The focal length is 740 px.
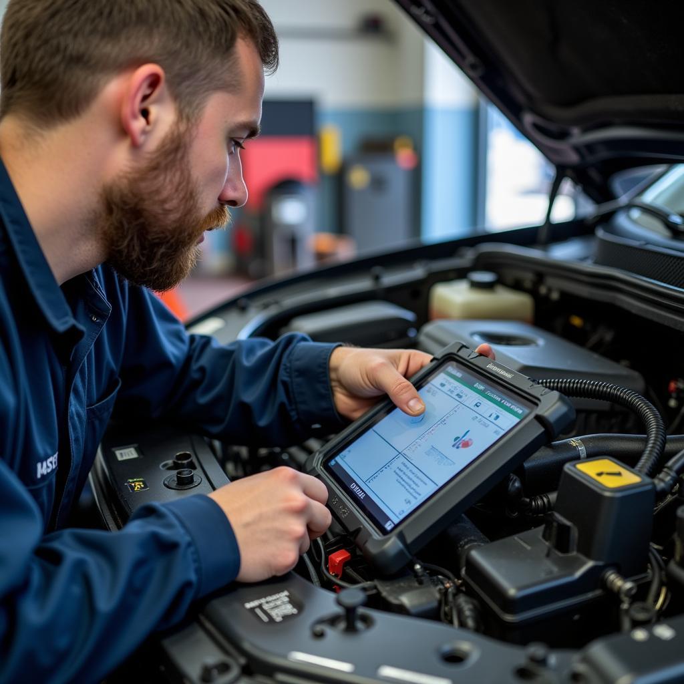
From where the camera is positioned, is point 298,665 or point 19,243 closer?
point 298,665

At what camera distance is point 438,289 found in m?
1.51

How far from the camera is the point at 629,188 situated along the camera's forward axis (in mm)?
1876

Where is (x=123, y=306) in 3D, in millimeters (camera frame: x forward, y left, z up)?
(1105, 326, 52)

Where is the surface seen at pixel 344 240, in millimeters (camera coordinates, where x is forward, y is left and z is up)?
(6152, -19, 840)

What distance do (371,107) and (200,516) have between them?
6175mm

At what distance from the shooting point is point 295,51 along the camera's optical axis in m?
6.12

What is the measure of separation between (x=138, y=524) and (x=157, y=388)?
46cm

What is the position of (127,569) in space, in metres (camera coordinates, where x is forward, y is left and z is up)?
(0.66, 0.19, -0.20)

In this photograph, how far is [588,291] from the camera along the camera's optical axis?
1211 millimetres

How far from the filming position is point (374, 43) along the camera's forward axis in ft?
20.7

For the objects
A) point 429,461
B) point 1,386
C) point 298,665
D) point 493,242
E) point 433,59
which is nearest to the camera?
point 298,665

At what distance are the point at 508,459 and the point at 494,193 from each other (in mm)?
5516

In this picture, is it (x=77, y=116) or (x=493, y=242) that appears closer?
(x=77, y=116)

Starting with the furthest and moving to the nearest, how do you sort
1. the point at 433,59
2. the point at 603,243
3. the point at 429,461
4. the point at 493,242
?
the point at 433,59
the point at 493,242
the point at 603,243
the point at 429,461

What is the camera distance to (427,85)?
5.91 meters

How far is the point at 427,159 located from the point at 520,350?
16.7 ft

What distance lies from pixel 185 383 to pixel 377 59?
5777 mm

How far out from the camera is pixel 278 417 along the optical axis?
1.13m

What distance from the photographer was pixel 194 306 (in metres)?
5.17

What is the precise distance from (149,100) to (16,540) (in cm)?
48

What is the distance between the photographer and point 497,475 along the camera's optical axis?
2.57 feet

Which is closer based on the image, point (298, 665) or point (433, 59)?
point (298, 665)
